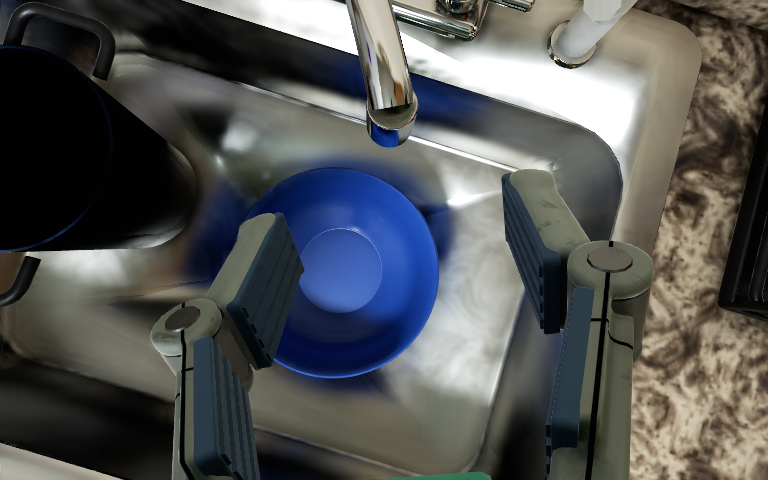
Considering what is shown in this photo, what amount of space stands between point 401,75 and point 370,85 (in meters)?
0.014

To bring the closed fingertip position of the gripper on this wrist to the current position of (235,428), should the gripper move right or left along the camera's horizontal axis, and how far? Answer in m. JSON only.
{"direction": "left", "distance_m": 0.031}

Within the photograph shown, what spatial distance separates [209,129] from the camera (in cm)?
50.9

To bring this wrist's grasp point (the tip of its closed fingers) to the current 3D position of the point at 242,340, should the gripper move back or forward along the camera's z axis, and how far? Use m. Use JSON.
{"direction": "back", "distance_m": 0.021}

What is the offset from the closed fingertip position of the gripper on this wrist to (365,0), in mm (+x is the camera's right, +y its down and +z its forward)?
(-11, -108, 70)

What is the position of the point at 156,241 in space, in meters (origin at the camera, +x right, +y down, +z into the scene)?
(-0.243, 0.002, 0.470)

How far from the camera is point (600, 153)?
1.244ft

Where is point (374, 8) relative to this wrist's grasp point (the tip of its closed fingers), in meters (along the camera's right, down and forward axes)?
(-0.007, -0.103, 0.068)

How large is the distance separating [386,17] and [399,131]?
0.162 ft

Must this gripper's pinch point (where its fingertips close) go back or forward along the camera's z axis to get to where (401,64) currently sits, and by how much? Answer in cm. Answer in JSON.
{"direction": "forward", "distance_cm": 6.6}

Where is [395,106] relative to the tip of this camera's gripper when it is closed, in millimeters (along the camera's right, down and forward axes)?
(2, -62, 74)

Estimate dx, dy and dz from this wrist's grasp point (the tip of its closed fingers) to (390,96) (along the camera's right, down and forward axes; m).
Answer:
(0.000, -0.063, 0.065)

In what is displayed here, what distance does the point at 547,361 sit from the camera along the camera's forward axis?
0.401 m

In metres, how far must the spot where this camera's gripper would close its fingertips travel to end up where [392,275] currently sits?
0.365

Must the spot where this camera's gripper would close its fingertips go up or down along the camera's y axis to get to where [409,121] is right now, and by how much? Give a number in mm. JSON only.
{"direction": "up", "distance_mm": 55}

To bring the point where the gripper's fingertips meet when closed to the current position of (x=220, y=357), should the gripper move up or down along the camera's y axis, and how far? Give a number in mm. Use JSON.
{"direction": "down", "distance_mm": 24}

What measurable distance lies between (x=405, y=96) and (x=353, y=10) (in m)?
0.048

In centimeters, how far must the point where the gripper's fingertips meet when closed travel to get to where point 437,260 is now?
29.9

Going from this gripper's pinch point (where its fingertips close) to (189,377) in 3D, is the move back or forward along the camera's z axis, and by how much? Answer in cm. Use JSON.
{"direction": "back", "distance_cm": 4.4}

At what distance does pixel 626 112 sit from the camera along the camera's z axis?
0.359 meters
